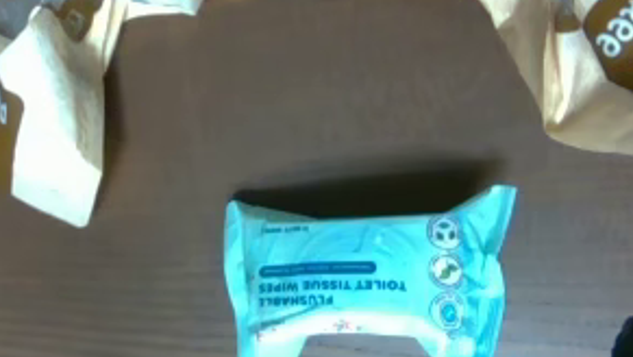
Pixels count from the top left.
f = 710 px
**Question:** Let me know the depth of the spot at pixel (442,151). Report lengths in cm. Format: JSON
**Answer:** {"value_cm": 33.3}

**Question:** Range to the spot at pixel (40,301) (cm)? Format: JSON
**Answer:** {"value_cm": 36.6}

**Question:** From the camera's point of view, is the spot at pixel (394,244) more than 60 cm away? Format: JSON
**Answer:** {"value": false}

**Question:** The spot at pixel (107,29) — depth (cm)? Format: JSON
**Answer:** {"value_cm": 34.0}

**Question:** From where this photo was taken, how far away is the spot at pixel (390,345) (cm)? Format: JSON
**Answer:** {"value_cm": 34.0}

**Question:** How far does the camera sit from the spot at pixel (294,77) (cm)? Format: JSON
**Answer:** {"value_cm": 34.1}

